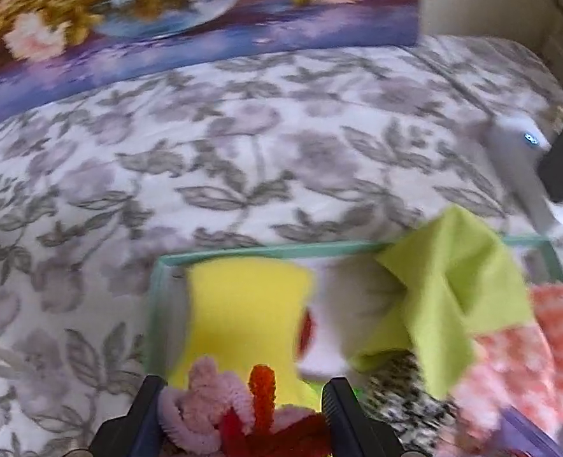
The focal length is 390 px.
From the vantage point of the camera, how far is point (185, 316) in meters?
0.266

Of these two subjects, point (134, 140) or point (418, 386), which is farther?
point (134, 140)

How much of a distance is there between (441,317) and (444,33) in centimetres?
43.3

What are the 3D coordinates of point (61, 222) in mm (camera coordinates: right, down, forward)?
(-203, -11, 324)

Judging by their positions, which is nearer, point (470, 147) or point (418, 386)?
point (418, 386)

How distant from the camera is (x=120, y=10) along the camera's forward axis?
1.185ft

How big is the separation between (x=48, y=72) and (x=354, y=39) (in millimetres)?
369

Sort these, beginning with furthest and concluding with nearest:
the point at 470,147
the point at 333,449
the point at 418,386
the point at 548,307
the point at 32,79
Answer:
the point at 32,79 > the point at 470,147 > the point at 548,307 > the point at 418,386 > the point at 333,449

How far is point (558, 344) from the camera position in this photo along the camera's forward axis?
0.204 m

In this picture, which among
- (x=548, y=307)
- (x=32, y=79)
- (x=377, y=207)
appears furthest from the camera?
(x=32, y=79)

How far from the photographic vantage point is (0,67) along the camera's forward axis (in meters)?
0.375

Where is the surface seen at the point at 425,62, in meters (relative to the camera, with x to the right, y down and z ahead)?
(0.168, -0.196, 0.406)

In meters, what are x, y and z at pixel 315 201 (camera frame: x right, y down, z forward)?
(0.027, -0.022, 0.313)

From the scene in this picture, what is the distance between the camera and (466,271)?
0.714ft

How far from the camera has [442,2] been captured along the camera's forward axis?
0.423m

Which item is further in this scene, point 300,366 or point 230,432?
point 300,366

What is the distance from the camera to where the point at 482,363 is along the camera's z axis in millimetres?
186

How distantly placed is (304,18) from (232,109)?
141 mm

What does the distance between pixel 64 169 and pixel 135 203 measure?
11.1 centimetres

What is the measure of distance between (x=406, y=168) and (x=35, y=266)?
33.8 cm

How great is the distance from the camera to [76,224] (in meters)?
0.321

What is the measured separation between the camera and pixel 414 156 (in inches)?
13.04

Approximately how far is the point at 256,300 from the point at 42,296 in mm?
202
